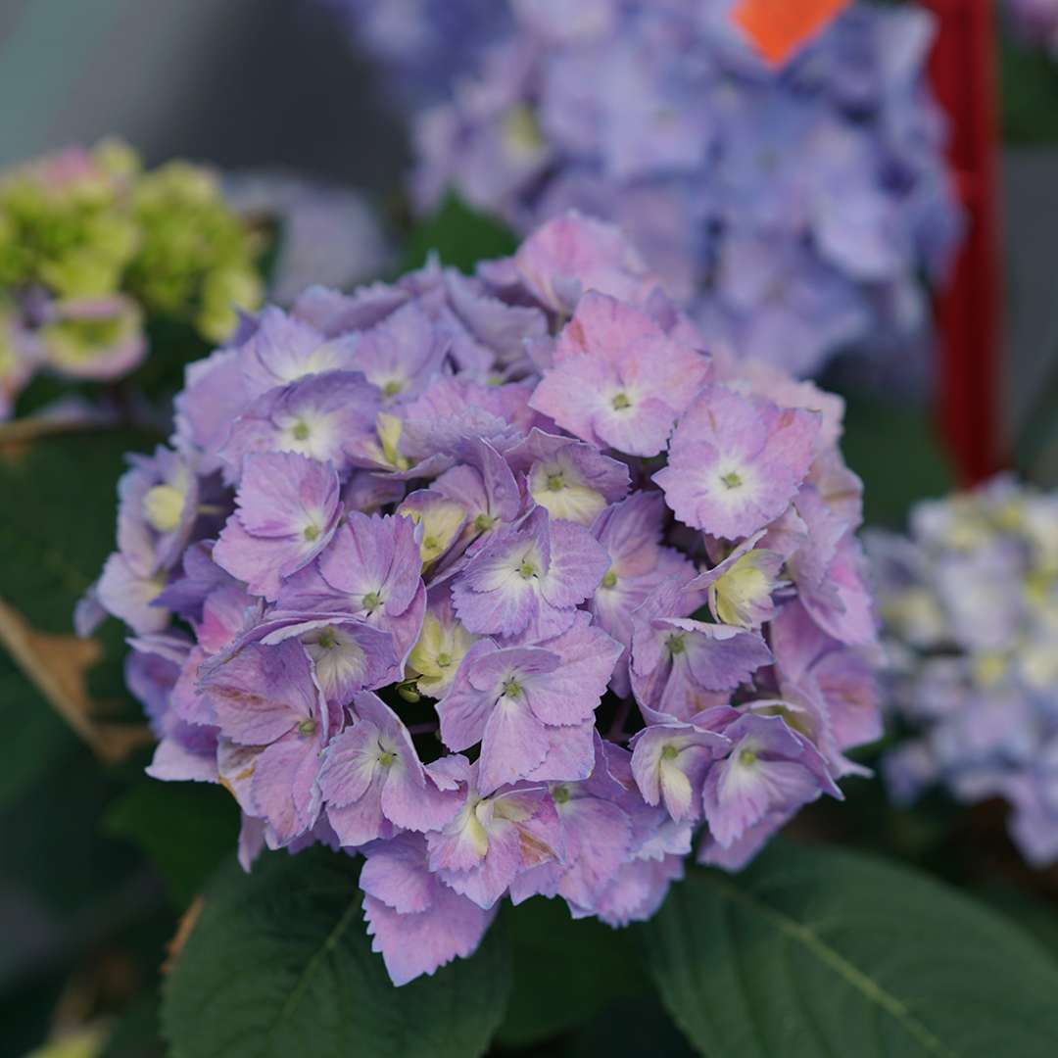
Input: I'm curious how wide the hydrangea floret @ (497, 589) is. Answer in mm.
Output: 145 mm.
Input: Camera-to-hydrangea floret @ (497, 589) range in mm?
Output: 356 mm.
